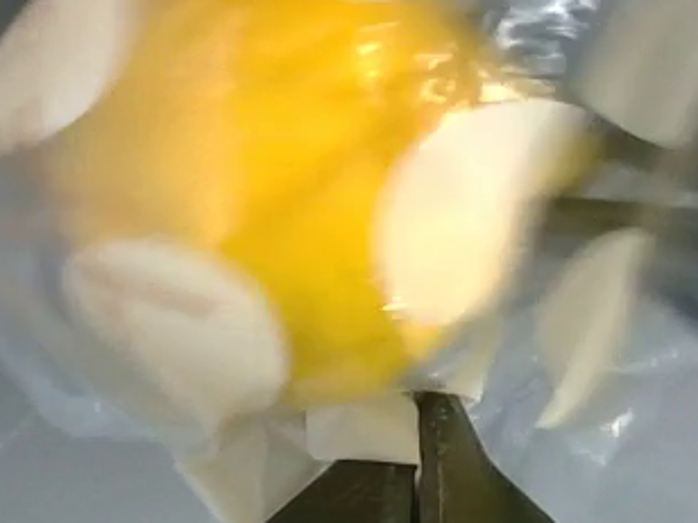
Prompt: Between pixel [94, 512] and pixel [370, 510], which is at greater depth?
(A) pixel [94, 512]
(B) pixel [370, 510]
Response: (A)

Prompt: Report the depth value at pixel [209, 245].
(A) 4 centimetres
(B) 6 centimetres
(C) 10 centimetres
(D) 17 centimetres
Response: (C)

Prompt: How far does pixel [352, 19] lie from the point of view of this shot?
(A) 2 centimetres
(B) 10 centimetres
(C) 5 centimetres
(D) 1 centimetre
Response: (B)

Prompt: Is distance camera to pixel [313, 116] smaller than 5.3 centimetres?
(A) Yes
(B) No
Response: (B)

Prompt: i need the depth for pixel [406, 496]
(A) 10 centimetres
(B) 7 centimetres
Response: (A)

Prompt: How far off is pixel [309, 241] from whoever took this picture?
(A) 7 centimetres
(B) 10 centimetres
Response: (B)

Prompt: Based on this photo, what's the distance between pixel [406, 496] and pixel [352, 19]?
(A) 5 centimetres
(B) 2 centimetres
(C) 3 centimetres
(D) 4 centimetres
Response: (A)

